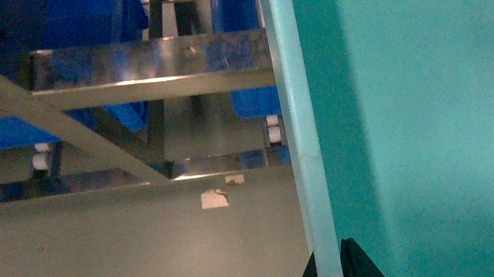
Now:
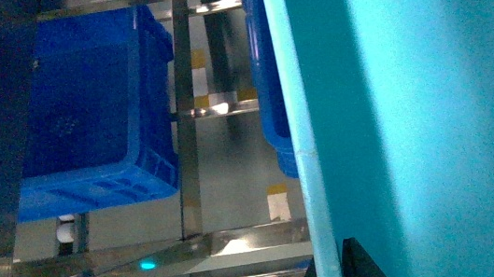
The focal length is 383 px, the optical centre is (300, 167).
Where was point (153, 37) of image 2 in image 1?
[135, 5]
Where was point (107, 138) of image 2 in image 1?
hidden
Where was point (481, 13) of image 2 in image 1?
out of view
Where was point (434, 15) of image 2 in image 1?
out of view
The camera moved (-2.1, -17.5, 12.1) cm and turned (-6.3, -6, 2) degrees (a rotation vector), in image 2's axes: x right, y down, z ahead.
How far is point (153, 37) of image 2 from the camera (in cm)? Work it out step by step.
In image 1: (135, 5)
Lens distortion: small
With the camera's turn undone = (135, 5) rotated by (6.3, 6, -2) degrees = (167, -34)
Disparity in y = -34 − 37 = -71 px
Pixels from centre = -34 − 167 = -201 px
Depth = (focal length × move down − pixels from centre × move ahead) ÷ disparity = (383 × (-17.5) − (-201) × 12.1) ÷ (-71) = (-6702.5 − (-2432.1)) ÷ (-71) = -4270.4 ÷ (-71) = 60.1 cm
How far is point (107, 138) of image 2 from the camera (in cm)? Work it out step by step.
In image 1: hidden, so can't triangulate
Estimated depth ≈ 60.4 cm
